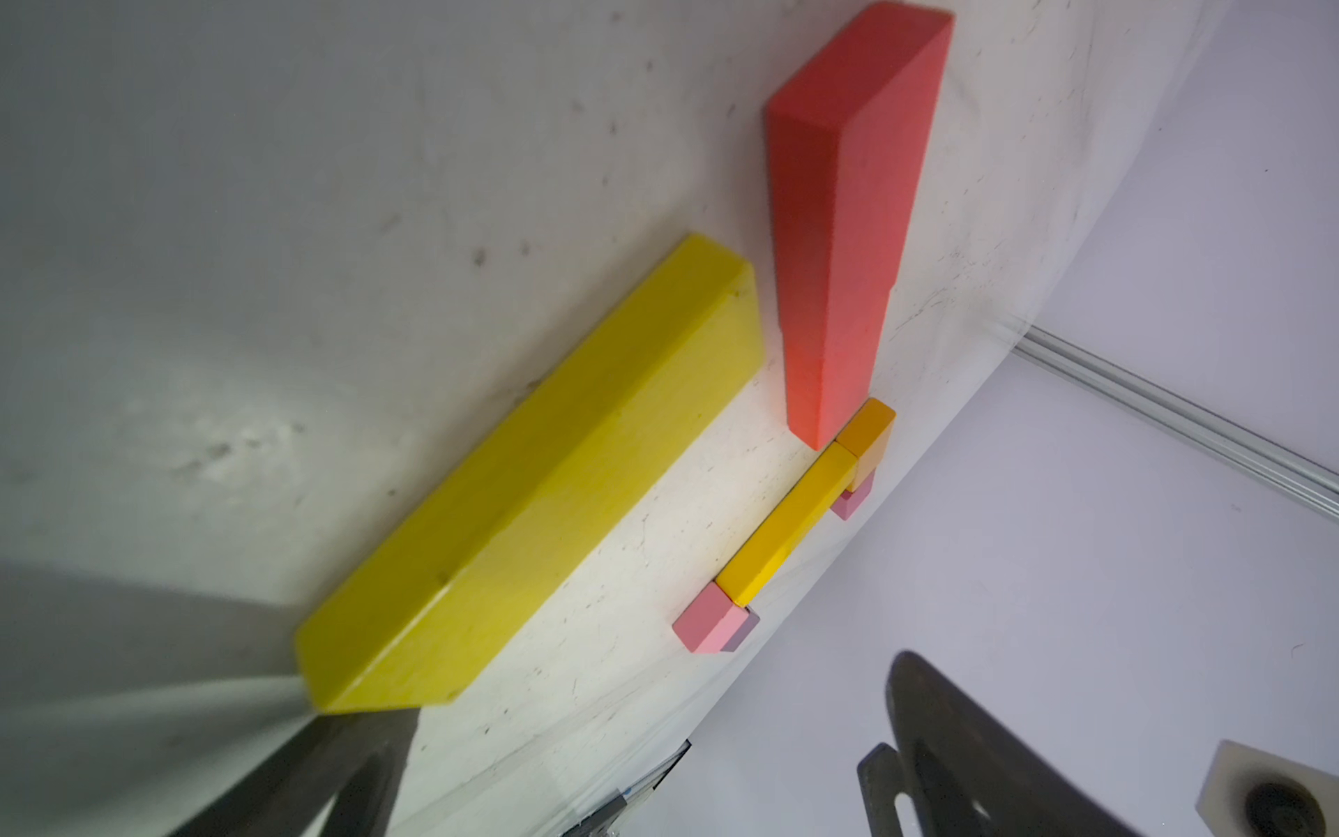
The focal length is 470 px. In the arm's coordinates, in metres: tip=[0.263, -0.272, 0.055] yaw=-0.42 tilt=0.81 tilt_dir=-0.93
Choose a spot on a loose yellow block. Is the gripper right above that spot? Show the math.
Loose yellow block: pixel (523, 493)
Spot straight below the gripper: (557, 549)
Gap right in the image: about -0.007 m
Gap up in the image: about 0.045 m
Image right, in the arm's axes = (cos(yaw), sin(yaw)) = (cos(-0.42), sin(-0.42)) = (0.913, -0.408)
Image up, in the arm's axes = (-sin(yaw), cos(yaw)) = (0.408, 0.913)
Move = gap right * image right + gap up * image up = -0.007 * (0.913, -0.408) + 0.045 * (0.408, 0.913) = (0.012, 0.044) m
Goal = tip + move = (0.263, -0.272) + (0.012, 0.044) = (0.275, -0.228) m
Distance to move = sqrt(0.012^2 + 0.044^2) = 0.046 m
Lined up (within 0.02 m)? 0.046 >= 0.02, so no
